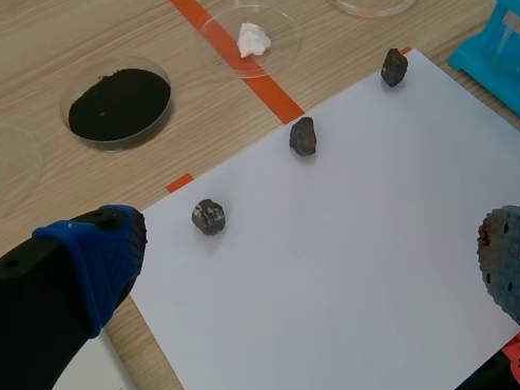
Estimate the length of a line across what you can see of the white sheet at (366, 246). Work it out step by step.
Real span ≈ 17.5 cm
Endpoints: (313, 157), (452, 389)
Apparent span = sqrt((452 - 313)^2 + (389 - 157)^2) = 270 px
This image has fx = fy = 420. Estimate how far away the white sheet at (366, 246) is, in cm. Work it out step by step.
Depth = focal length * real span / apparent span = 420 * 17.5 / 270 = 27.2 cm
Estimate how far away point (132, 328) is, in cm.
25.5
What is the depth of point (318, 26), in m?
0.369
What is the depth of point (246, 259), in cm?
27.2
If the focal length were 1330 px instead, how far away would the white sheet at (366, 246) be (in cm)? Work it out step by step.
Depth = focal length * real span / apparent span = 1330 * 17.5 / 270 = 86.2 cm
